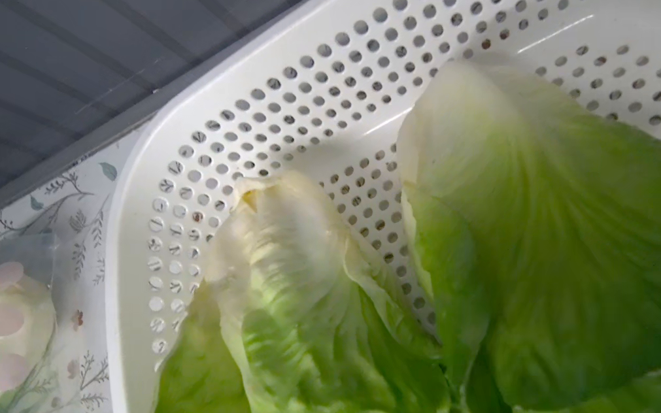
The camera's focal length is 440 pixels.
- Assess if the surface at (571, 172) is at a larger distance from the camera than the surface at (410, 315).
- Nope
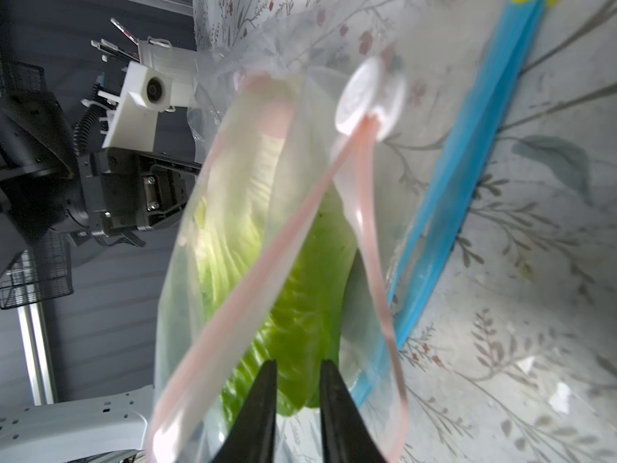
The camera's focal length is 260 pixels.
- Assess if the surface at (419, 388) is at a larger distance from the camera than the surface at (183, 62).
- Nope
